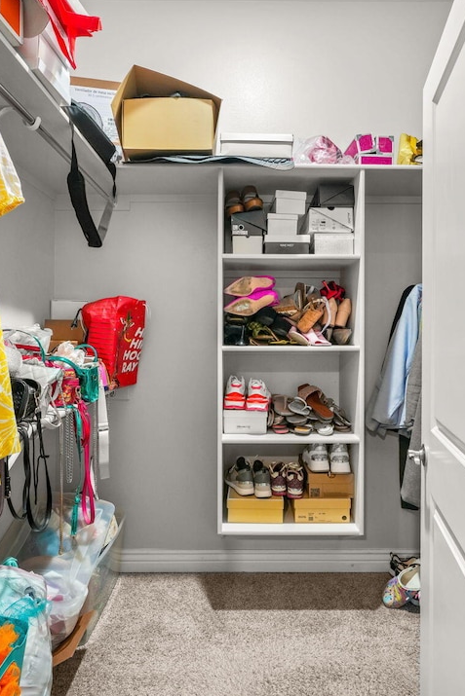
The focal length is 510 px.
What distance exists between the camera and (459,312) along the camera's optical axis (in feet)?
3.46

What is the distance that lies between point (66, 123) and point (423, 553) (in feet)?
5.54

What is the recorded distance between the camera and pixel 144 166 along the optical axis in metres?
2.09

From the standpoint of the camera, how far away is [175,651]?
193 centimetres

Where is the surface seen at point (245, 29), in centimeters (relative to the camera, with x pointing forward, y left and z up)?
(243, -6, 155)

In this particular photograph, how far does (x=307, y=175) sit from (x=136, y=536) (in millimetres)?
1910

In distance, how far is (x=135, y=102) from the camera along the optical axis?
6.57ft

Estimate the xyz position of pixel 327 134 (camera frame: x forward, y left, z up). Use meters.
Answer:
(2.47, -0.47, 1.05)

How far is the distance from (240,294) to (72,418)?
89 cm

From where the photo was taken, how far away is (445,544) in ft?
3.83

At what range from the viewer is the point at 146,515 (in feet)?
8.47

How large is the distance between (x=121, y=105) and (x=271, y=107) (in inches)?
31.8

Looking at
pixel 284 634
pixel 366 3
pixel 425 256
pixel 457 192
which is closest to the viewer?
pixel 457 192

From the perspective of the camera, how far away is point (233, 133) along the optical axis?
6.83 ft

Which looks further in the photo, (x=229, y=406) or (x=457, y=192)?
(x=229, y=406)

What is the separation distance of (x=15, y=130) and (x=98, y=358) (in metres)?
0.93

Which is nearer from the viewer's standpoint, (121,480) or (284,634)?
(284,634)

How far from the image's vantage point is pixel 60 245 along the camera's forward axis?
251cm

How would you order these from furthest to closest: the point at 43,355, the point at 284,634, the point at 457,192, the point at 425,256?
the point at 284,634 > the point at 43,355 > the point at 425,256 > the point at 457,192

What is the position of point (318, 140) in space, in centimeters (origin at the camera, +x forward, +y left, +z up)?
(218, -37, 90)

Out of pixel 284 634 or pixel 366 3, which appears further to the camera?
pixel 366 3

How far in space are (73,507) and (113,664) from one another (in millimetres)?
557

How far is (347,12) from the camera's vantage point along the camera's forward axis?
2425 millimetres
